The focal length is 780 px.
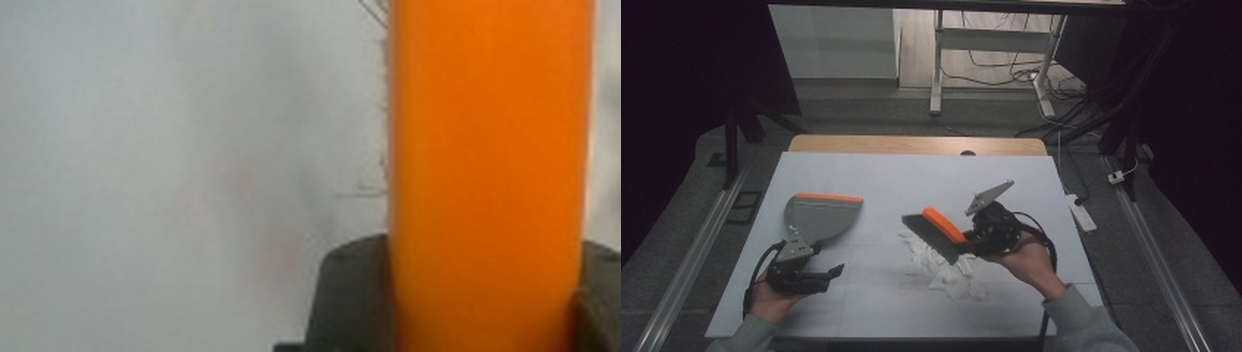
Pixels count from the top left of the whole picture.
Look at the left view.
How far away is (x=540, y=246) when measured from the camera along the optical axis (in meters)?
0.084

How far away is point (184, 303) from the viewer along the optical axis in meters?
0.249

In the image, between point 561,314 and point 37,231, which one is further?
point 37,231

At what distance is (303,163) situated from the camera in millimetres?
258

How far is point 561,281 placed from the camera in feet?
0.280

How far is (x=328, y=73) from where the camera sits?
0.271 meters

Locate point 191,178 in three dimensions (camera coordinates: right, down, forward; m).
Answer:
(-0.038, 0.001, 0.266)

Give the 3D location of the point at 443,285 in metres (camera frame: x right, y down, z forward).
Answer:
(0.015, 0.012, 0.086)

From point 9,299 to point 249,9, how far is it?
12.9 centimetres

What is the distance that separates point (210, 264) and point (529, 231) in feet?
0.584

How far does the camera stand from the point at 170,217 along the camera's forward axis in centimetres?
26.2

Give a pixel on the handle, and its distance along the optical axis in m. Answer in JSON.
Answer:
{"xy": [490, 98], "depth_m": 0.082}

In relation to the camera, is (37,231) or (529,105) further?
(37,231)

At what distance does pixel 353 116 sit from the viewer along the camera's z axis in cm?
26.2

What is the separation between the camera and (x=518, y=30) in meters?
0.081

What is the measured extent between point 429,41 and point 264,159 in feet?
0.594

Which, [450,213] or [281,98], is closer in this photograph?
[450,213]

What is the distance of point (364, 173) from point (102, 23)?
0.118 meters
